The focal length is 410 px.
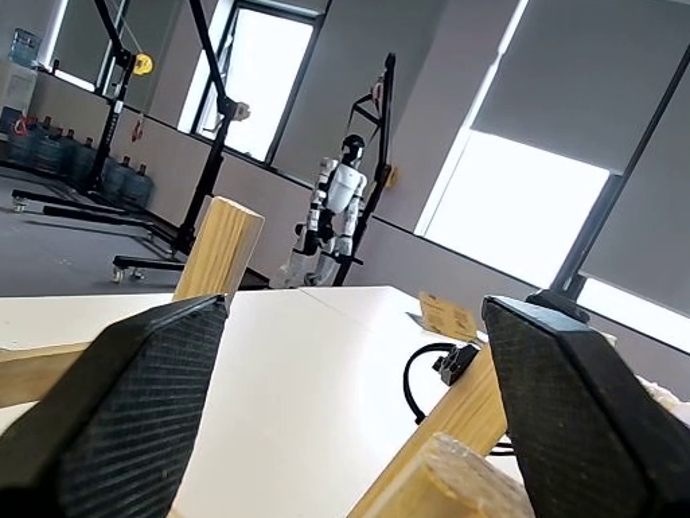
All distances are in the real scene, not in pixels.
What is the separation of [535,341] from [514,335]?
0.010 metres

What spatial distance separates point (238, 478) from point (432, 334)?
2.793ft

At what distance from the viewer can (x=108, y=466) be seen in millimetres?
57

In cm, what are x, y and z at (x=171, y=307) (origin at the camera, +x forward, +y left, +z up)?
(8.2, 3.4, -1.0)

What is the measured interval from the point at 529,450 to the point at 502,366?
1.8cm

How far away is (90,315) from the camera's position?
52.6cm

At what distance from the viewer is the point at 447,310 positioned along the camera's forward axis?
1227 mm

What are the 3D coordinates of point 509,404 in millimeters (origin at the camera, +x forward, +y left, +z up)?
(84, -35, -31)

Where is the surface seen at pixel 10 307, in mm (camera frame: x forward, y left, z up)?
(475, 374, -55)

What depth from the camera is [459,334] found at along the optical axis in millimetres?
1173

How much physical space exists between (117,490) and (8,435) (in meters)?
0.016

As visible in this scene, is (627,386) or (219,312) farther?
(219,312)

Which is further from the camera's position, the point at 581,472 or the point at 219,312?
the point at 219,312

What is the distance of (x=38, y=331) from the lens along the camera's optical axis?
455 millimetres

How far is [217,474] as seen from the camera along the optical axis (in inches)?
14.04

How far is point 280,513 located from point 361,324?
24.03 inches

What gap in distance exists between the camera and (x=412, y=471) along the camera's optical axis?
0.098m

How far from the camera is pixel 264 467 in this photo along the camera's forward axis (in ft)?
1.269

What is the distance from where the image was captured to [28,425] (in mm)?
52
